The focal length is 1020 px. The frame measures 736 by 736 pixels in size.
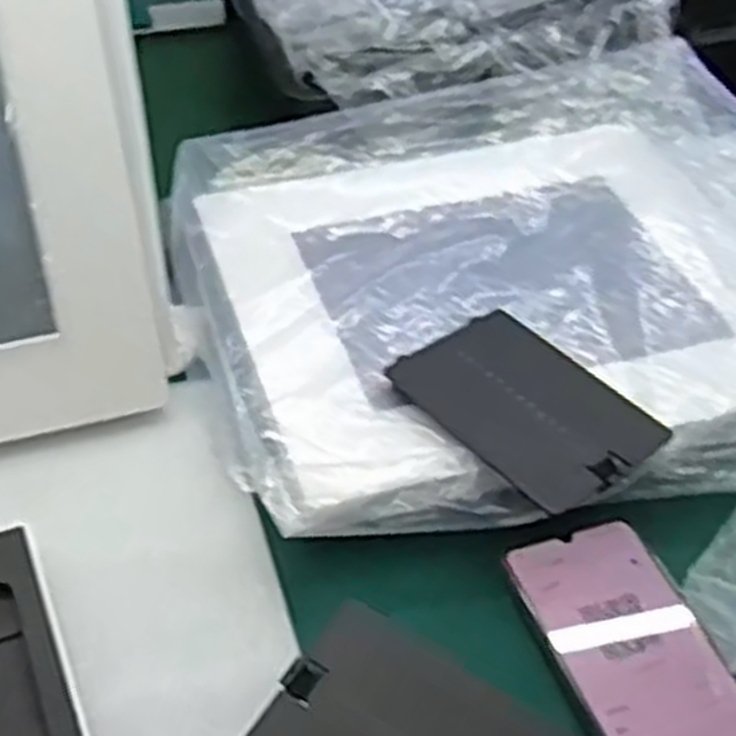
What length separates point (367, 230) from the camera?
0.611 meters

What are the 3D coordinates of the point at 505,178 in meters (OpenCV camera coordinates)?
(0.083, -0.115, 0.642)

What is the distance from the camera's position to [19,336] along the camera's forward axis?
501 millimetres

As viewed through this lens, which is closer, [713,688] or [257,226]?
[713,688]

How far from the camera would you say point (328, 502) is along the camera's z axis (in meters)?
0.456

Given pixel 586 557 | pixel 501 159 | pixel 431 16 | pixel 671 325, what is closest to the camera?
pixel 586 557

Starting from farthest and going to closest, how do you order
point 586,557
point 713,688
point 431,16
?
point 431,16
point 586,557
point 713,688

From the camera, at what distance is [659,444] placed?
493 millimetres

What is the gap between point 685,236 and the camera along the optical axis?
2.007 feet

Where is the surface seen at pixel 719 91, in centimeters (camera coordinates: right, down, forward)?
(22.3, -17.6, 68.8)

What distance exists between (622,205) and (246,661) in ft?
1.181

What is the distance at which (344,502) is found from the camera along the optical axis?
1.499 feet

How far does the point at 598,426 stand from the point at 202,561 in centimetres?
20.0

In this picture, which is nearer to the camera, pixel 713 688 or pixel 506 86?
pixel 713 688

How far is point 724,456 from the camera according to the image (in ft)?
1.670

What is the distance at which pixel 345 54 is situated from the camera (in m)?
0.702

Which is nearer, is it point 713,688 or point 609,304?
point 713,688

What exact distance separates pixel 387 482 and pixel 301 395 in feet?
0.227

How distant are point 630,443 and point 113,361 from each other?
0.257 metres

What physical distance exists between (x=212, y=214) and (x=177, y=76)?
312 millimetres

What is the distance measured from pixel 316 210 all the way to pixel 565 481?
237mm

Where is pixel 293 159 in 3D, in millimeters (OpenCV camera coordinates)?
(-48, -130, 645)

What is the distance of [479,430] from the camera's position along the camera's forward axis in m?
0.502
